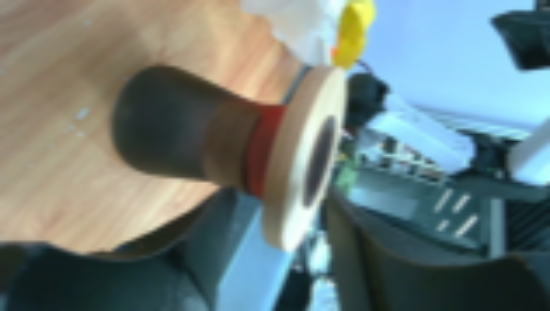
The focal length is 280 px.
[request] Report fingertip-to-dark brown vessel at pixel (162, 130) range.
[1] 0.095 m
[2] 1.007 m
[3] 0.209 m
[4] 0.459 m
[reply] [1] 0.095 m
